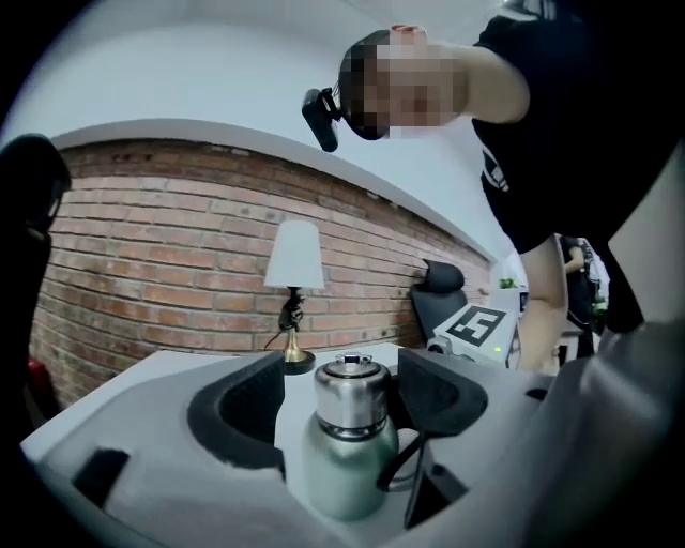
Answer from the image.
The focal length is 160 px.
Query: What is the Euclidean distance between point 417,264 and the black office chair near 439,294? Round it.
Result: Roughly 0.21 m.
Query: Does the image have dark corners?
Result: Yes, the wide-angle view is dark around the corners.
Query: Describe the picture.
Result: A pale green bottle with a metallic lid sits between a gripper's black-padded jaws on a white table, with a lamp, a brick wall and a person in dark clothing behind it.
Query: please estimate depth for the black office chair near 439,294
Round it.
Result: Roughly 0.77 m.
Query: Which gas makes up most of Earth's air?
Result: Nitrogen
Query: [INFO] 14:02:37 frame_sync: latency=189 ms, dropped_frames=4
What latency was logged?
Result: The logged latency was 189 ms.
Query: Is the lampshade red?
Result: No, the lampshade is white.
